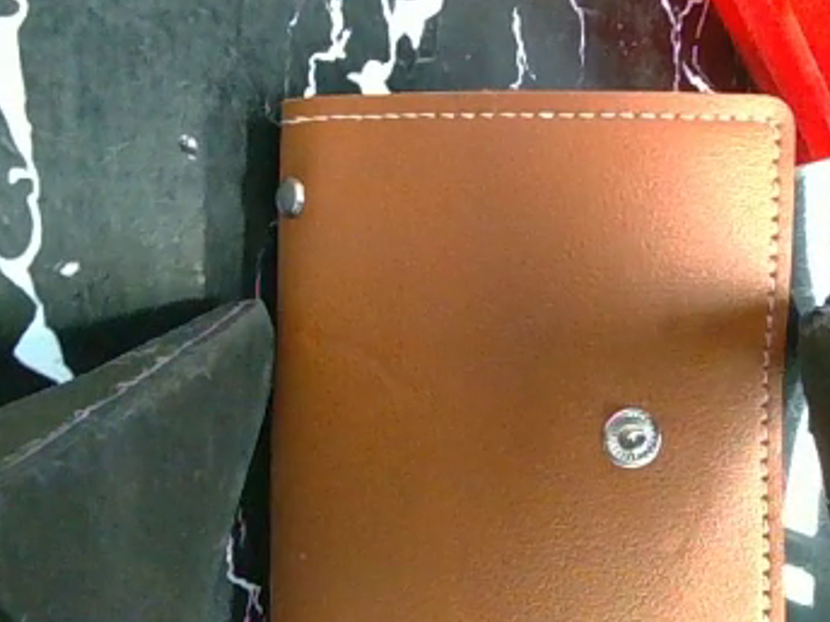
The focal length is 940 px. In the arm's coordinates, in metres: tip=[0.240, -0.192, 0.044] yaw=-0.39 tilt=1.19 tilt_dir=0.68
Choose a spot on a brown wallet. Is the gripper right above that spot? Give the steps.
Brown wallet: at (532, 283)
Going straight down, the gripper lands at: (527, 330)
Gap right in the picture ~ -0.005 m
Gap up in the picture ~ 0.007 m
Picture right, in the arm's axes = (cos(yaw), sin(yaw)) = (cos(-0.39), sin(-0.39)) = (0.925, -0.380)
Picture up, in the arm's axes = (-sin(yaw), cos(yaw)) = (0.380, 0.925)
Move = gap right * picture right + gap up * picture up = -0.005 * (0.925, -0.380) + 0.007 * (0.380, 0.925) = (-0.002, 0.008) m
Goal = tip + move = (0.240, -0.192) + (-0.002, 0.008) = (0.238, -0.184) m
Length of the move = sqrt((-0.002)**2 + 0.008**2) = 0.008 m
Lined up (within 0.02 m)? 0.008 < 0.02, so yes
